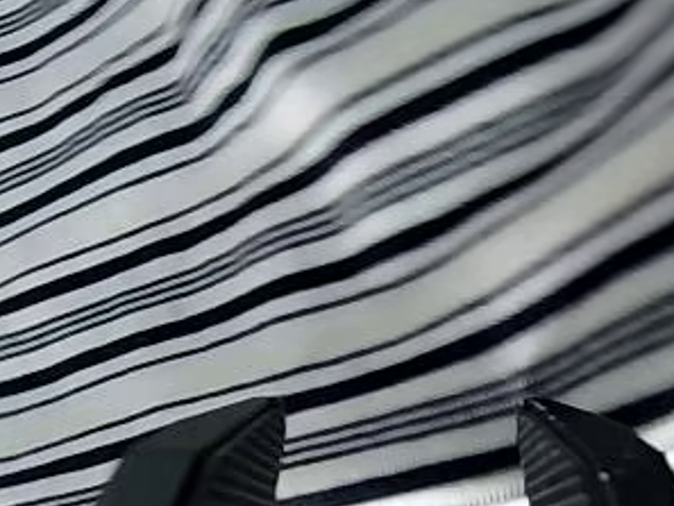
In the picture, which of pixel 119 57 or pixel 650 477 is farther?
pixel 119 57

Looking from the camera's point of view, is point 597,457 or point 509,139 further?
point 509,139

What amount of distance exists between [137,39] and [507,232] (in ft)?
0.29

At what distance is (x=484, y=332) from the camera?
0.10 m

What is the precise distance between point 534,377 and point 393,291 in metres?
0.03

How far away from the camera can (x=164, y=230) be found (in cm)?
13.8

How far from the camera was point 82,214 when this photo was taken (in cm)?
14.9

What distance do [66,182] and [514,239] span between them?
3.78 inches

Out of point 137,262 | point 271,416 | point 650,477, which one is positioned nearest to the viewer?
point 650,477

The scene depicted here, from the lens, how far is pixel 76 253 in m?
0.15

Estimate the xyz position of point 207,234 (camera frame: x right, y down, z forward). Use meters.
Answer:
(-0.023, -0.003, 0.133)

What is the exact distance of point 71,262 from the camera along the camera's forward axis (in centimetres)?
14.9

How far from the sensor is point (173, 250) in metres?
0.14

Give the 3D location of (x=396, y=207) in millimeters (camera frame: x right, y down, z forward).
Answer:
(9, -7, 110)

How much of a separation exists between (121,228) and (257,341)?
0.129 ft

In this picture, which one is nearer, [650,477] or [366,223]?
[650,477]

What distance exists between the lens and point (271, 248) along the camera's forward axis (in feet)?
0.41

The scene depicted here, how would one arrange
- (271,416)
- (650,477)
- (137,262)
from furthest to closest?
1. (137,262)
2. (271,416)
3. (650,477)

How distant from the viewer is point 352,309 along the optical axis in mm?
114

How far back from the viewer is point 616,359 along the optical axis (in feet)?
0.30

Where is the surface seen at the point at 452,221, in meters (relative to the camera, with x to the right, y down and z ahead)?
(0.018, -0.005, 0.106)

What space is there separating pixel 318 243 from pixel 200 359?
1.29 inches

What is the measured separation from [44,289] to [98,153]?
0.03 meters
